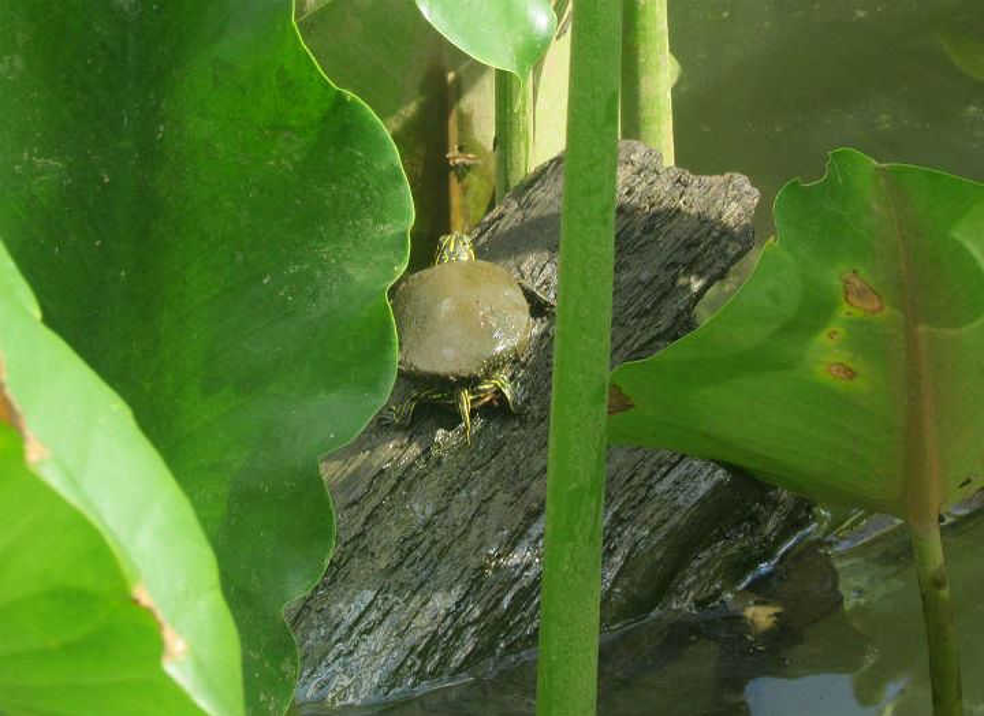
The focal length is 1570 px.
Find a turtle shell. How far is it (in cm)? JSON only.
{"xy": [459, 320], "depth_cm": 148.7}
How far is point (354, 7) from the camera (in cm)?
158.8
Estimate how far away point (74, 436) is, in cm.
74.3
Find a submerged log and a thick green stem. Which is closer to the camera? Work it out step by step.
Submerged log: at (489, 495), depth: about 135.2 cm
Thick green stem: at (938, 619), depth: about 101.1 cm
Depths: 101.1 < 135.2
Answer: thick green stem
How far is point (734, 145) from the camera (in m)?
1.976
